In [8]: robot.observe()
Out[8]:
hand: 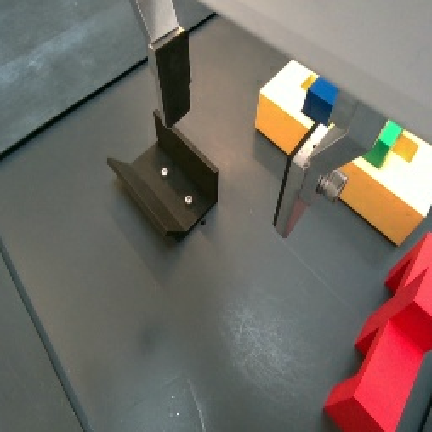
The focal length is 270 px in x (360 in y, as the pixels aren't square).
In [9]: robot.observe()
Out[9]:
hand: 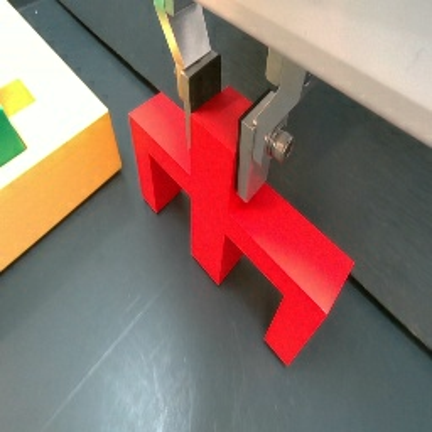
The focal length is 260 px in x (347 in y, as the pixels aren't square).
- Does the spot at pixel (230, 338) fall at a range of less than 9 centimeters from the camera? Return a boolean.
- False
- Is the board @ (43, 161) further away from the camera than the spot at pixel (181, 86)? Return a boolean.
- True
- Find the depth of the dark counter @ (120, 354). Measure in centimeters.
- Looks like 17.9 centimeters.
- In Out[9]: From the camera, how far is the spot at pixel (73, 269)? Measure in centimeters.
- The camera is 20.5 centimeters from the spot at pixel (73, 269).
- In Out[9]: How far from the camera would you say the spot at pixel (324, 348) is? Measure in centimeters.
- Approximately 18.8 centimeters.
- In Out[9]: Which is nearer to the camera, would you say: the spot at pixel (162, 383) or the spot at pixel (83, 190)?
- The spot at pixel (162, 383).
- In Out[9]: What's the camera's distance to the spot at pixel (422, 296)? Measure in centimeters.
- Depth: 18.3 centimeters.
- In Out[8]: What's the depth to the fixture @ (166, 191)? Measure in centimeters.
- The depth is 35.6 centimeters.
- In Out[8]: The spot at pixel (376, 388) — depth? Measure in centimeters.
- Around 20.5 centimeters.
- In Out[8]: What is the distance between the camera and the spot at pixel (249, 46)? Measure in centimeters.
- The depth is 51.1 centimeters.
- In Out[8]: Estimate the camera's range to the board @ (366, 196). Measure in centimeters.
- Somewhere near 32.9 centimeters.
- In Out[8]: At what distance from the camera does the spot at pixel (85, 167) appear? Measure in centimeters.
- Close to 37.8 centimeters.
